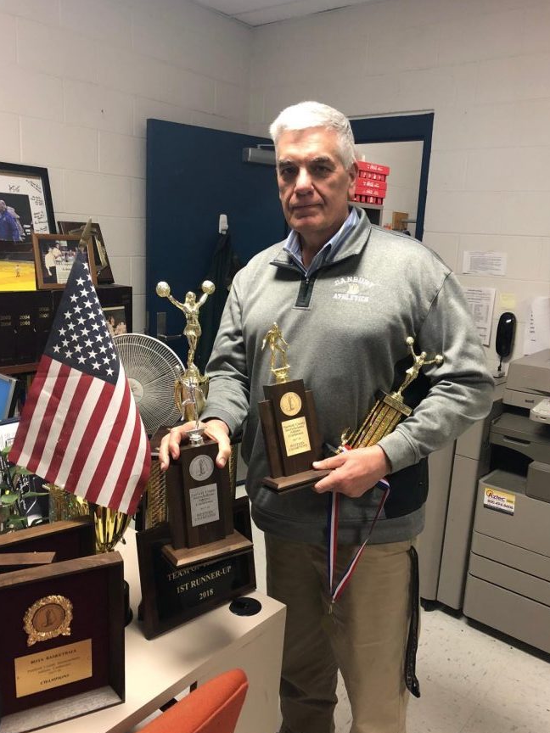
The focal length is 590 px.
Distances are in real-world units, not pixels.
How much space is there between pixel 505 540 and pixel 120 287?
1.92 meters

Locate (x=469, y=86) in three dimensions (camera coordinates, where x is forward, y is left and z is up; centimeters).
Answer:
(269, -89, 128)

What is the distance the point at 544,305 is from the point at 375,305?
157 cm

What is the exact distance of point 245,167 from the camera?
3.40 m

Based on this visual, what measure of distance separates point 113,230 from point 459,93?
70.5 inches

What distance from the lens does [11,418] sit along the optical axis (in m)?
1.54

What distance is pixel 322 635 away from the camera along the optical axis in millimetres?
1574

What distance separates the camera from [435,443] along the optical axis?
50.9 inches

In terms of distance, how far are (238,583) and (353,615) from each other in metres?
0.32

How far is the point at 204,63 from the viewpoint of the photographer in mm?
3276

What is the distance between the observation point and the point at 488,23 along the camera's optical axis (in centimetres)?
260

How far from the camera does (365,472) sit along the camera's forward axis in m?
1.21

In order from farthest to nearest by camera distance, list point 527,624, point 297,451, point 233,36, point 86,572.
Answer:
point 233,36 → point 527,624 → point 297,451 → point 86,572

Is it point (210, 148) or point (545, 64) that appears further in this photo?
point (210, 148)

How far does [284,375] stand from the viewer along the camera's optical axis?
124 cm

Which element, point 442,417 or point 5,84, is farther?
point 5,84

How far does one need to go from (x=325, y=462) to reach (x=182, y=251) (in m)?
2.22

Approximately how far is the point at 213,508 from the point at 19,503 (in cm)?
44

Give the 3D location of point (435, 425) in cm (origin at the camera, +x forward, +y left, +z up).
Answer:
(127, -35, -13)

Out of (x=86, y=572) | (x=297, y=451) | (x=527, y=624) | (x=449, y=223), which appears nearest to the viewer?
(x=86, y=572)

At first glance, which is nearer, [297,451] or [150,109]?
[297,451]

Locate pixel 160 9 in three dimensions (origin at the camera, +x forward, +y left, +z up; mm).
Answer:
(2988, 577, 1804)

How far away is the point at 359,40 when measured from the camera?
10.0 feet
